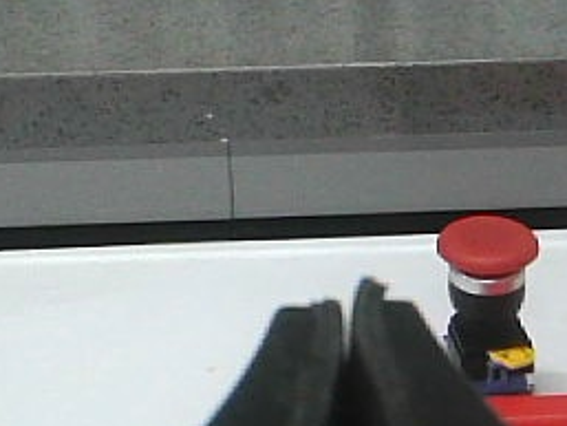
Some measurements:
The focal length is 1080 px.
Question: Would a ruler show the red button as wider than 5 centimetres? Write 1 for yes and 0 for no.
Answer: 0

